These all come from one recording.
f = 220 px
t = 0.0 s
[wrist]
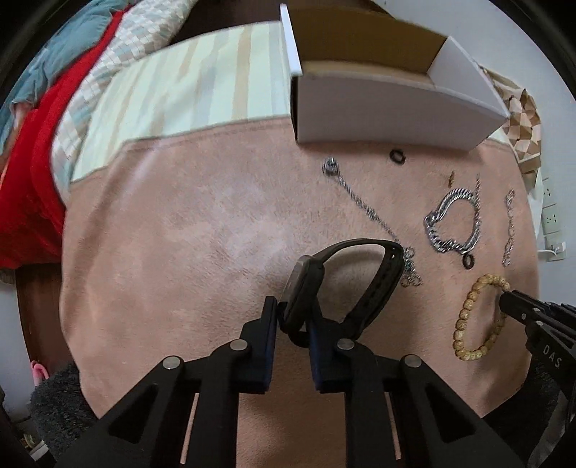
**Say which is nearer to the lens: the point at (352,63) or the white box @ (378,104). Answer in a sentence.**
The white box @ (378,104) sits closer.

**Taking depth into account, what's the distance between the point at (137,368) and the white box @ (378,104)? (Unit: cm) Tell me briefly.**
27 centimeters

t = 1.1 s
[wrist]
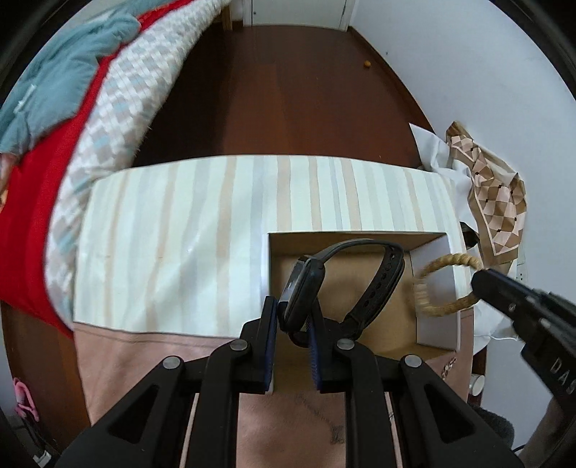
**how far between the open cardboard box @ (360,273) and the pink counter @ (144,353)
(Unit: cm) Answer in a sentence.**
They're about 26 centimeters apart.

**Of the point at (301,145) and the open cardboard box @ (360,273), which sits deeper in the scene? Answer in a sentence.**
The point at (301,145) lies farther out.

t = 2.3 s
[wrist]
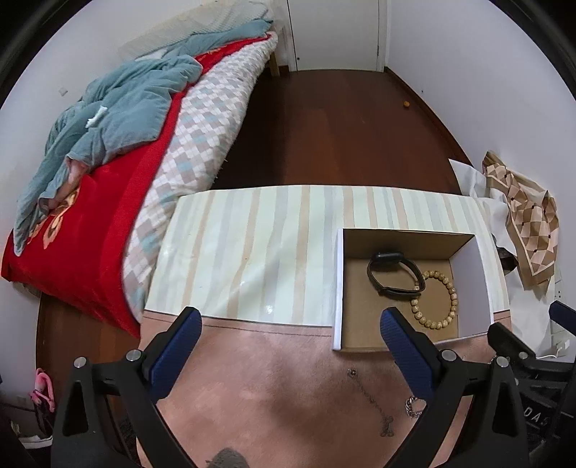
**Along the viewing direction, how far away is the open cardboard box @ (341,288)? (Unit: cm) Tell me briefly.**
Roughly 19 centimeters.

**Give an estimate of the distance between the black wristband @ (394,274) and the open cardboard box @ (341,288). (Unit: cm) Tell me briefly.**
About 11 centimeters.

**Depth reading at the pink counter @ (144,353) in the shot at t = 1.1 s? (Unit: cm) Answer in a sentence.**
Its depth is about 18 centimeters.

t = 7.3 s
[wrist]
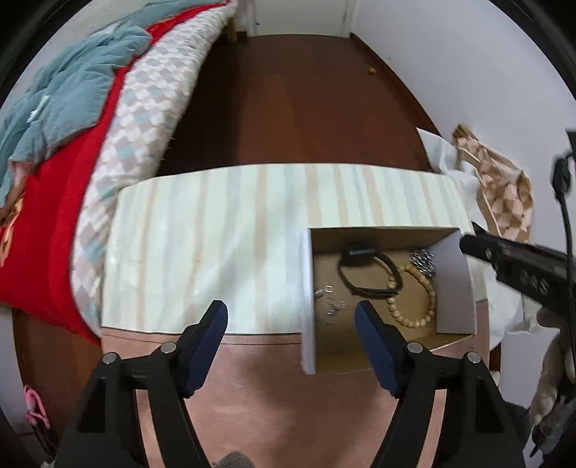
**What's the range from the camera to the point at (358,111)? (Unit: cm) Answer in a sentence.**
I'd say 95 centimeters.

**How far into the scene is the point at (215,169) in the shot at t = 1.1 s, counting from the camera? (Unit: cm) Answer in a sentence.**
I'd say 25 centimeters.

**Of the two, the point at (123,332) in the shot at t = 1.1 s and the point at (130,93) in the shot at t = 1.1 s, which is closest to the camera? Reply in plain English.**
Looks like the point at (123,332) in the shot at t = 1.1 s.

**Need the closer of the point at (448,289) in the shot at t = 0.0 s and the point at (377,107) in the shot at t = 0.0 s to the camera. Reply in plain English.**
Closer: the point at (377,107) in the shot at t = 0.0 s

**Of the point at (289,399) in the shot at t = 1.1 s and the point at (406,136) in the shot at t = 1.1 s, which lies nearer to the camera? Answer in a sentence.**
The point at (289,399) in the shot at t = 1.1 s is closer.

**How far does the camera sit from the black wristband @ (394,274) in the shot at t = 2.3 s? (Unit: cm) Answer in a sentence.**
I'd estimate 26 centimeters.

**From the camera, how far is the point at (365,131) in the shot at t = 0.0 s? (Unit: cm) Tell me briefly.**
Looks like 14 centimeters.

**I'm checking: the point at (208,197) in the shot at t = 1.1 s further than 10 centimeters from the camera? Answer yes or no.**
Yes.

